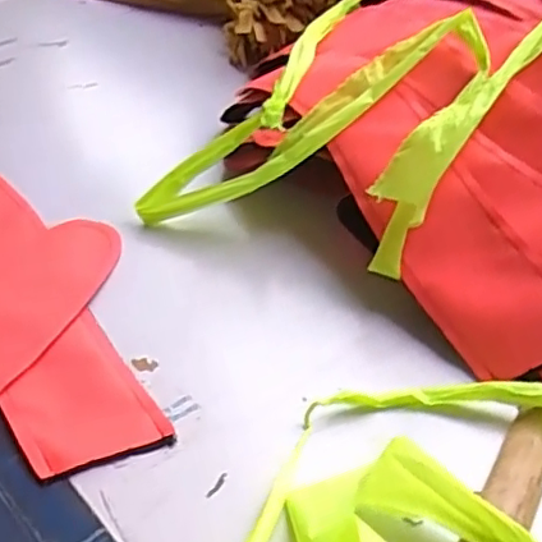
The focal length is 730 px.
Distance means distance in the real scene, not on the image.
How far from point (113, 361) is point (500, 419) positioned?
29.1cm

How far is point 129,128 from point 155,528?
0.661m

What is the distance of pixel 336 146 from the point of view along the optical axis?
2.082 feet

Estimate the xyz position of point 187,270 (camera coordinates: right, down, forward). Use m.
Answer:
(-0.079, -0.001, 0.685)

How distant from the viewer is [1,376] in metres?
0.510

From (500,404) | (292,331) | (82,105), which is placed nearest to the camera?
(500,404)

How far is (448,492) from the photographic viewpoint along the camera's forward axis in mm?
456

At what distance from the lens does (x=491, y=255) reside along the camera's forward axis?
56.7 centimetres

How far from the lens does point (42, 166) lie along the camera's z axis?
3.403 ft

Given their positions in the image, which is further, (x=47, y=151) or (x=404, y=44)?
(x=47, y=151)

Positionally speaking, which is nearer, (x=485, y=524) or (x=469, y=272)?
(x=485, y=524)

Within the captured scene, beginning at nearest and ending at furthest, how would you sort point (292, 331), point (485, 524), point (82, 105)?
point (485, 524), point (292, 331), point (82, 105)

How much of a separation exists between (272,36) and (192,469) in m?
0.567

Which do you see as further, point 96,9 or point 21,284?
point 96,9

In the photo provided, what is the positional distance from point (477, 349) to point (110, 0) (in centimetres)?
74.0

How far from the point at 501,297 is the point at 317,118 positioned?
0.222m

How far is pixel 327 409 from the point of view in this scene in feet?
1.709

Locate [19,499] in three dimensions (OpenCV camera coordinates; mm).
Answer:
(-161, 146, 460)

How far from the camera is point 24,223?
0.642m

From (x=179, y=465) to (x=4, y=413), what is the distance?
0.127 metres

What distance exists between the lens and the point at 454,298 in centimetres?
57.0

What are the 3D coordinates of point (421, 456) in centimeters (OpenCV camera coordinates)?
(9.4, 11.7, 45.9)

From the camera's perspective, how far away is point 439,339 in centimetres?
58.6
